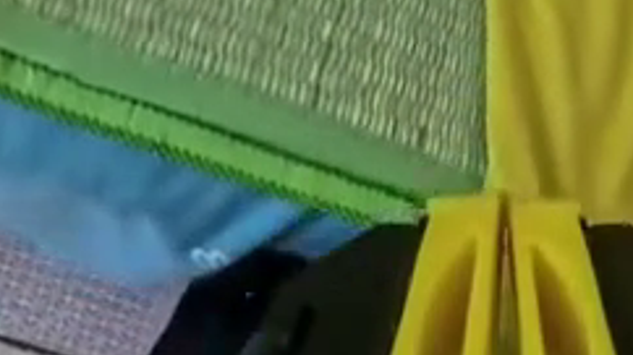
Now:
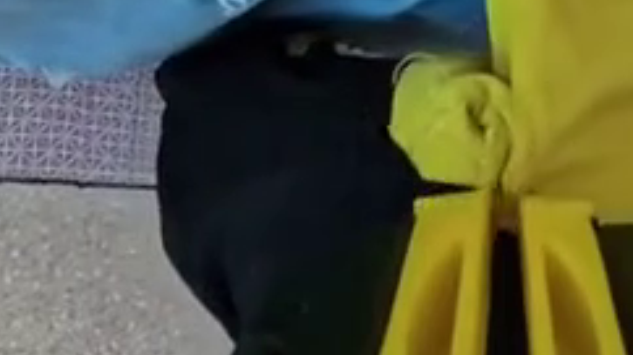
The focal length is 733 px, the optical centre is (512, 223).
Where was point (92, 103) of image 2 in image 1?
[147, 303]
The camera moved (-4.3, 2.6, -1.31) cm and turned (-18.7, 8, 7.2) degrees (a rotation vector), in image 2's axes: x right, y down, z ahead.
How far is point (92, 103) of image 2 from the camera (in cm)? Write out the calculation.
In image 1: (147, 303)
Lens distortion: too large to triangulate
Depth: about 56.7 cm
